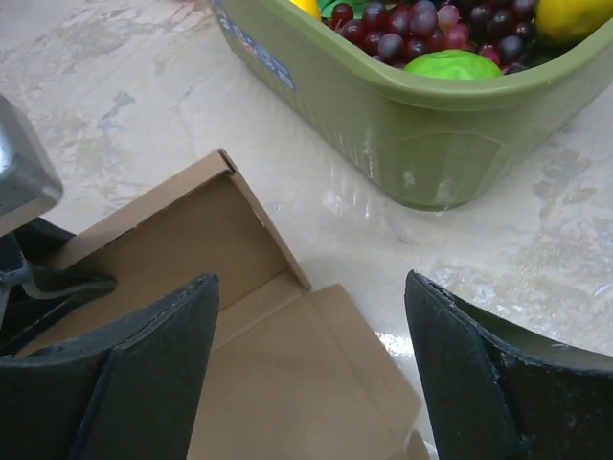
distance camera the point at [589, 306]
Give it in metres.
0.274
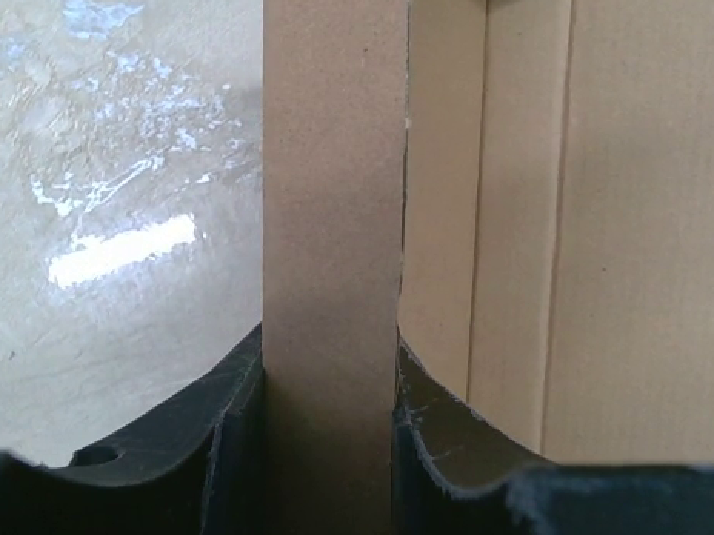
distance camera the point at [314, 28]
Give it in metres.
0.093
